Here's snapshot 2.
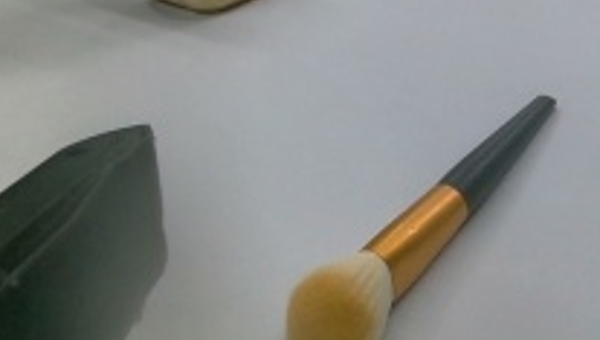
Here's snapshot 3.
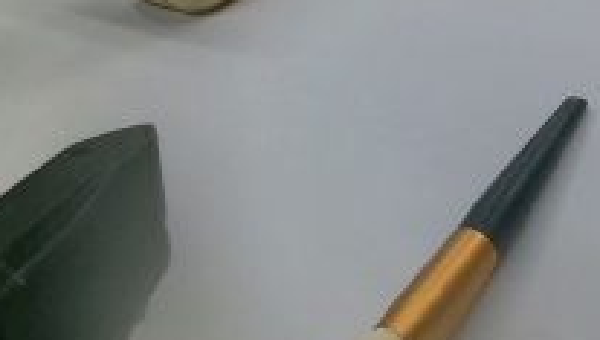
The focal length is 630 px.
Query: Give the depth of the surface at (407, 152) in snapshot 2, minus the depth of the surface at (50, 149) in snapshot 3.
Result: -0.042 meters
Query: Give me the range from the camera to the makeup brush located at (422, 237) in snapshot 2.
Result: Approximately 0.209 meters
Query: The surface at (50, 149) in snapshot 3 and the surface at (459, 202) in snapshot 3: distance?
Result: Approximately 0.193 meters
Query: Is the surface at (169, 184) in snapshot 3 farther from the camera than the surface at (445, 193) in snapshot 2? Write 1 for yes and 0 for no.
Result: 1
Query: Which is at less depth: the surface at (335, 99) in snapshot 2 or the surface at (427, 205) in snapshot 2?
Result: The surface at (427, 205) in snapshot 2
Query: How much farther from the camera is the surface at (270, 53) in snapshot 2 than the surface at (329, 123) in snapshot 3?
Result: 0.088 meters
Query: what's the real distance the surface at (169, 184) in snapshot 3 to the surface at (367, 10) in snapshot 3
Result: Approximately 0.158 meters
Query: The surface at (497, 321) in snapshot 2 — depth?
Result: Approximately 0.195 meters
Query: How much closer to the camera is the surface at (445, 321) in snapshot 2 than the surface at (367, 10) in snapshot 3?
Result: 0.161 meters
